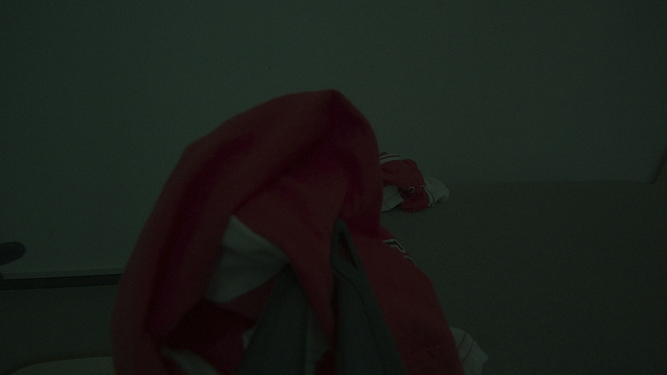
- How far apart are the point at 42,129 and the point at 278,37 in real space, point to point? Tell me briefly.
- roughly 59.2 centimetres
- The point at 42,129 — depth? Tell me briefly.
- 57.4 centimetres, roughly.
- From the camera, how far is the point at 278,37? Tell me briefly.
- Looks like 60.7 centimetres.
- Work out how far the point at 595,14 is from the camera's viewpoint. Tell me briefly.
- About 70.4 centimetres.
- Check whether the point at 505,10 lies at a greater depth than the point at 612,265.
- yes
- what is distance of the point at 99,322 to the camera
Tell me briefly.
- Approximately 62.8 centimetres.
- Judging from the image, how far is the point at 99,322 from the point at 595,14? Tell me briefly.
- About 157.1 centimetres.
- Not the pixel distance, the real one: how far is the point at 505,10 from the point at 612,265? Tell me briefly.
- Straight line: 63.8 centimetres.
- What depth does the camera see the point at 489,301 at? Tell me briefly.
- Around 28.1 centimetres.
